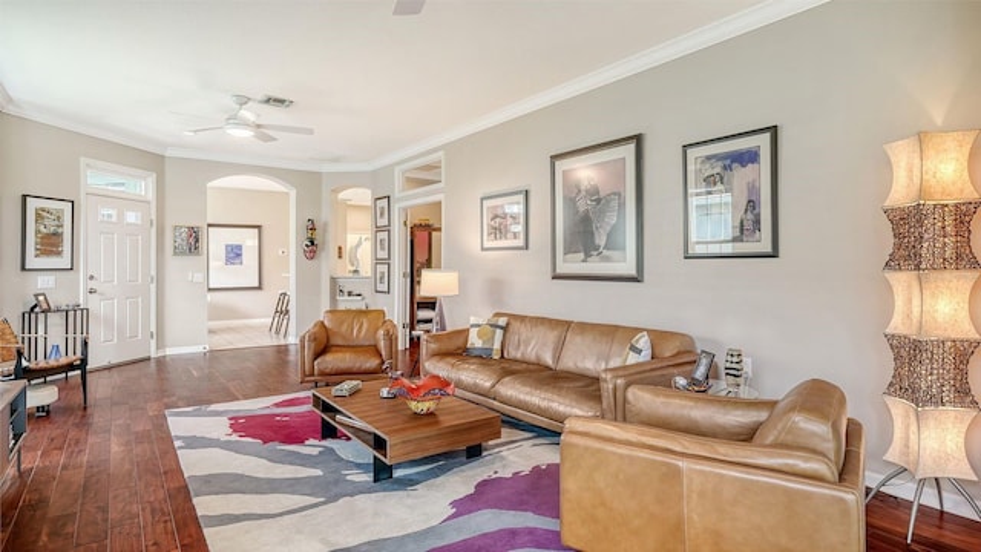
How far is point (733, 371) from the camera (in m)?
3.185
